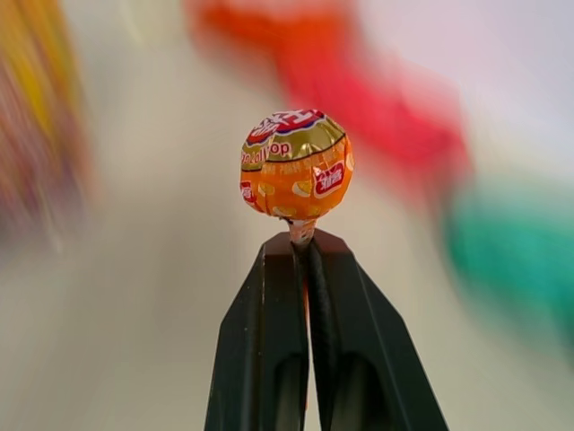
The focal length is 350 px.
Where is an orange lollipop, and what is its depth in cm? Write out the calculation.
Location: (296, 163)
Edge pixels: (279, 219), (313, 110)
Apparent span = sqrt((313 - 279)^2 + (219 - 110)^2) = 114 px
Physical span ≈ 2.8 cm
Depth = focal length * physical span / apparent span = 350 * 2.8 / 114 = 8.6 cm
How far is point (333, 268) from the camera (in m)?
0.075
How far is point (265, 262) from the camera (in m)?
0.077
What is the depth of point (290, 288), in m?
0.069
